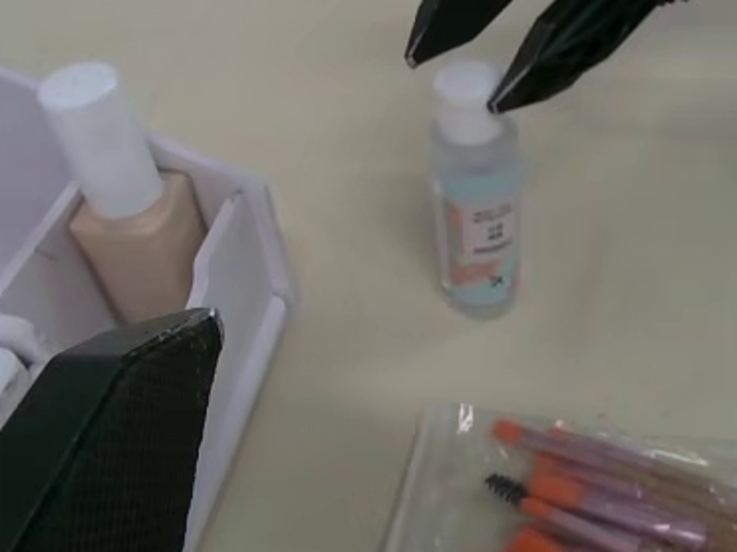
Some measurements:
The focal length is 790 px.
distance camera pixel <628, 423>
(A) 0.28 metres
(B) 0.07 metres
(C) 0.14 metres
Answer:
A
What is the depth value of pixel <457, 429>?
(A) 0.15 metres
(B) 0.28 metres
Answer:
B
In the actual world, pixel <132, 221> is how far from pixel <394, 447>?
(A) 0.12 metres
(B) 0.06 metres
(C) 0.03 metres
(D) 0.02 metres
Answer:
A
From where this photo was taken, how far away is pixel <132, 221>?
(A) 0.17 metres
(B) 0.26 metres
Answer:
B
